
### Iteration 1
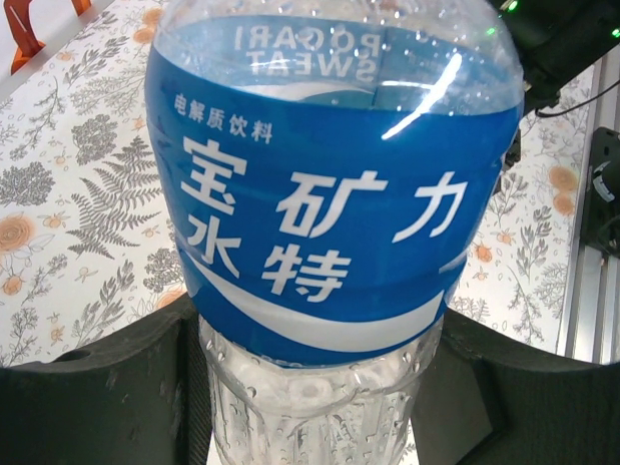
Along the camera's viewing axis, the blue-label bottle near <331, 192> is 5.0 cm out.
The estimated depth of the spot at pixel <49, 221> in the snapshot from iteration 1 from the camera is 41.4 cm.
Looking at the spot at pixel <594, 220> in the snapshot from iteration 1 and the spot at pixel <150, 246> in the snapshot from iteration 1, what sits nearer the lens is the spot at pixel <150, 246> in the snapshot from iteration 1.

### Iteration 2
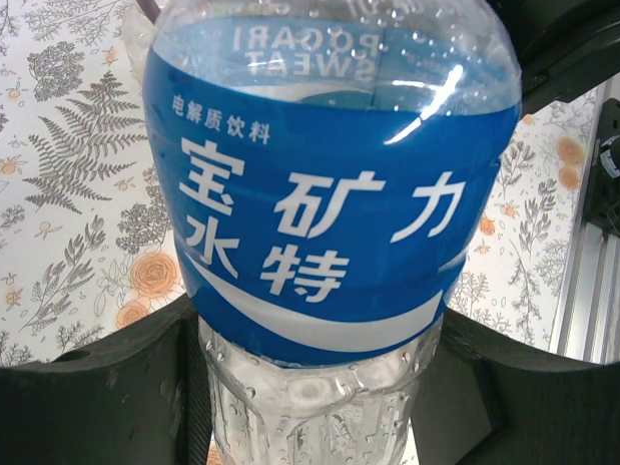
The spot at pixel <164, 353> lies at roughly 8.6 cm from the camera.
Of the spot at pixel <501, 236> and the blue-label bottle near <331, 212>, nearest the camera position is the blue-label bottle near <331, 212>.
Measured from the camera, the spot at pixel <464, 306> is 39.5 cm away.
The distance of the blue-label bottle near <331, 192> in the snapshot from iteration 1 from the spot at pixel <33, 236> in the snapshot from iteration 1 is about 46.0 cm.

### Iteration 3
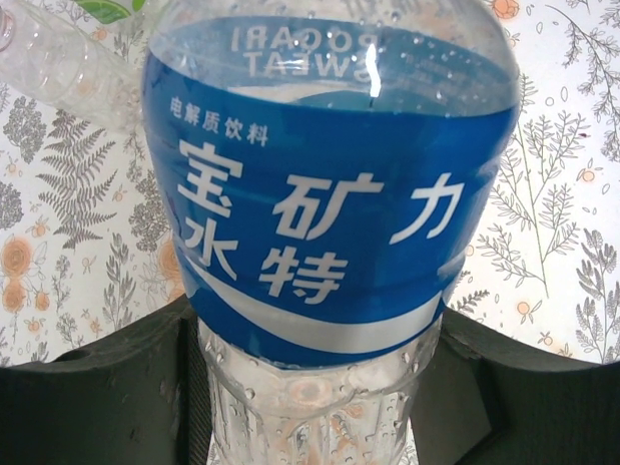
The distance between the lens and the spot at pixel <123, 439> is 7.0 cm.
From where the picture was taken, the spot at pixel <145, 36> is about 39.0 cm away.
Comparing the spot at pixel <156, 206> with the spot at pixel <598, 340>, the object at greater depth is the spot at pixel <156, 206>.

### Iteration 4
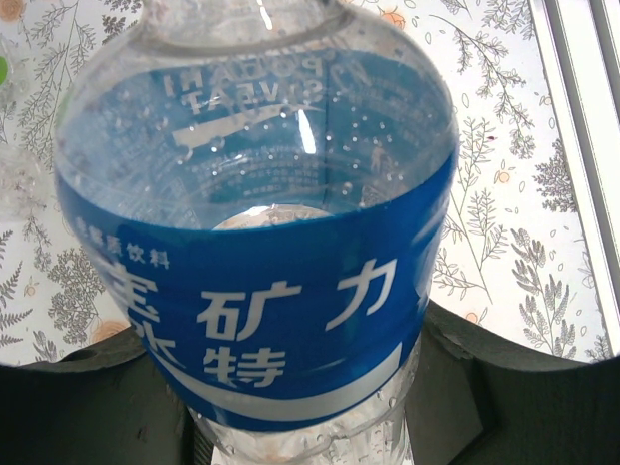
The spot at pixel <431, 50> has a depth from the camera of 29.8 cm.
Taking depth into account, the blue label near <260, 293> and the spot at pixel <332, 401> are 2.4 cm apart.
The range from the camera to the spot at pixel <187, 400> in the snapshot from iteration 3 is 10.1 cm.
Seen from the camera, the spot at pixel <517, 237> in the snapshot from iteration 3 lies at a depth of 29.4 cm.
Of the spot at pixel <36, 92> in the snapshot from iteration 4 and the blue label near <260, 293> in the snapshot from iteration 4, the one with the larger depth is the spot at pixel <36, 92> in the snapshot from iteration 4.
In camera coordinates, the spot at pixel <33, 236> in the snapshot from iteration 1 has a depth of 40.5 cm.
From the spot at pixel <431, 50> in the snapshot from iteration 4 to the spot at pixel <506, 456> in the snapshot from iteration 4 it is 30.1 cm.
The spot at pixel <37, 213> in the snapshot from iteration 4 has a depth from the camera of 34.2 cm.
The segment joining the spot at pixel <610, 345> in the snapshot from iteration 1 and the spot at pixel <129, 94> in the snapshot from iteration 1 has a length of 63.9 cm.
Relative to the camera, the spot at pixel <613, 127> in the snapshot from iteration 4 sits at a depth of 28.1 cm.
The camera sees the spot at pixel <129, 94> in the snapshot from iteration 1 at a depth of 49.8 cm.
